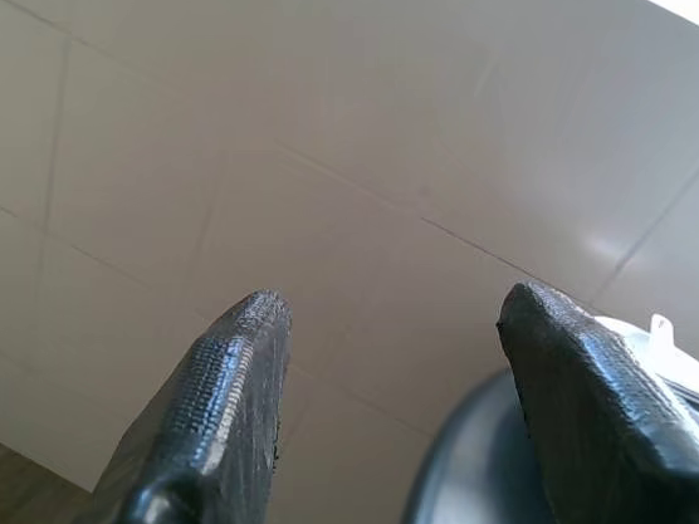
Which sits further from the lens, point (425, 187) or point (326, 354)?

point (326, 354)

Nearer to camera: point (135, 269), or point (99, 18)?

point (99, 18)

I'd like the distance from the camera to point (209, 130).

~51.9 cm

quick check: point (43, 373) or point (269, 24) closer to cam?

point (269, 24)

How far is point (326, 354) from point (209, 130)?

~27.9 cm

